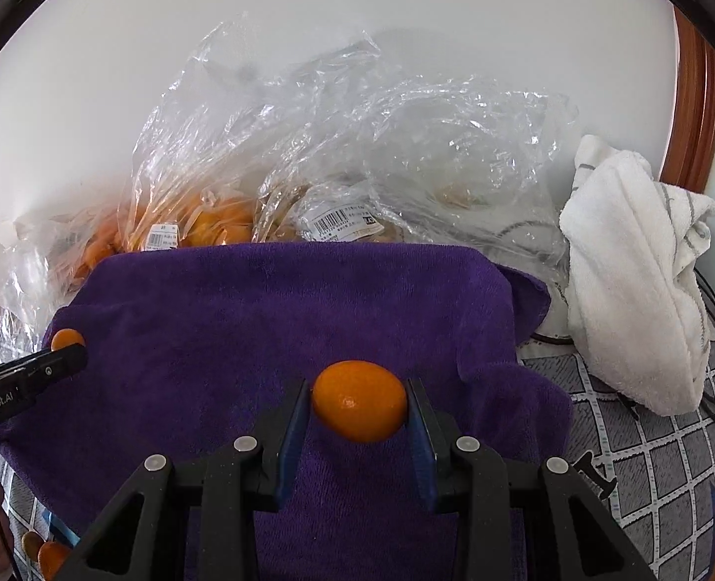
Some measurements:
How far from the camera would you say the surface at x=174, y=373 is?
16.7 cm

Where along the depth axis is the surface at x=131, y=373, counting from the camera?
16.7 cm

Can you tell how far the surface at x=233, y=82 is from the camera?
21.0 cm

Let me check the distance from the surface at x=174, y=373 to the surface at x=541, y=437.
20.5 cm

